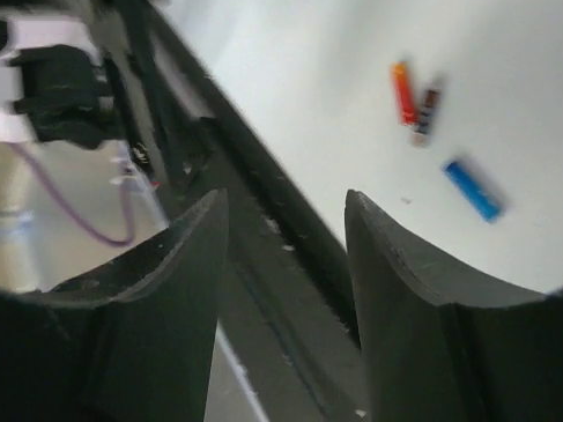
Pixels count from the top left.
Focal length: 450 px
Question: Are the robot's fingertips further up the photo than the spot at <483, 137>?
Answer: Nope.

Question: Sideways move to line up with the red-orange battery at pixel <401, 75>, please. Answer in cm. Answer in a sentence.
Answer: Laterally, the red-orange battery at pixel <401, 75> lies away from the gripper tips by 7.7 centimeters to the right.

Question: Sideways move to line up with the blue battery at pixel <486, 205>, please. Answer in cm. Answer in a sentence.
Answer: Laterally, the blue battery at pixel <486, 205> lies away from the gripper tips by 11.8 centimeters to the right.

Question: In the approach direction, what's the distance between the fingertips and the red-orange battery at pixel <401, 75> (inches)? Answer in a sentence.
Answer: Moving straight along its axis, the tool tip reaches the level of the red-orange battery at pixel <401, 75> after 5.9 inches.

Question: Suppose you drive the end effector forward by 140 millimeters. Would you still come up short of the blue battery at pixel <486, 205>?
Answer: nope

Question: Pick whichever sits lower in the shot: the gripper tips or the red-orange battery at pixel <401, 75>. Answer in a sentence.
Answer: In the shot, the gripper tips appear lower than the red-orange battery at pixel <401, 75>.

